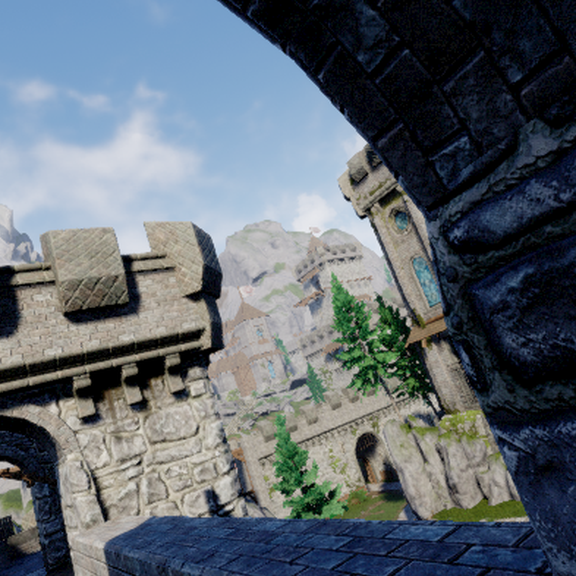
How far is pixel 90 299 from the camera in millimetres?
10060

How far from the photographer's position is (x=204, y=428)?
11.1m

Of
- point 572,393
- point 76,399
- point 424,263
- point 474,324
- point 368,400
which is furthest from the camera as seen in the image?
point 368,400

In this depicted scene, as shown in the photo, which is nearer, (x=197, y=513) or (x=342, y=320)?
(x=197, y=513)

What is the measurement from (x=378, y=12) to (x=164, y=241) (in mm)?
10920

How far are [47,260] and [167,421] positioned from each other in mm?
4529

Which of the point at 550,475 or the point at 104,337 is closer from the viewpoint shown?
the point at 550,475

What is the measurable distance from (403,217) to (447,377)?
11991 millimetres

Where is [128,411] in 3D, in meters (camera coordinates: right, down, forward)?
(-3.52, 2.70, 10.37)

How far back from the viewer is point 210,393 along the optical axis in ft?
37.9

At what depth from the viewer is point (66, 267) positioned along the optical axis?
32.4 ft

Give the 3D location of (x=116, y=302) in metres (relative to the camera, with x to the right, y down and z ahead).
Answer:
(-3.80, 0.31, 10.38)

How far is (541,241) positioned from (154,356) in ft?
33.5

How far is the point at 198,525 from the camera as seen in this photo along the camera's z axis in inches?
215

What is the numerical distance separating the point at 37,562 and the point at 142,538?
17.5 m

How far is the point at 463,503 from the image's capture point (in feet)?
97.5

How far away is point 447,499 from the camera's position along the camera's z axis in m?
31.1

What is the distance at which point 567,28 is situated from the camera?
123 centimetres

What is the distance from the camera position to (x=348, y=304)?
3944cm

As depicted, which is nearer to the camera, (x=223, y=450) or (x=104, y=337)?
(x=104, y=337)

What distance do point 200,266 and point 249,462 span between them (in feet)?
140

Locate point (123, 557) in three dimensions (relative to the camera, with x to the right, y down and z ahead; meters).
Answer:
(-1.94, 3.17, 5.57)

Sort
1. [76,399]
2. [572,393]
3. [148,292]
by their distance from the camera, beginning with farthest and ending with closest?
[148,292], [76,399], [572,393]
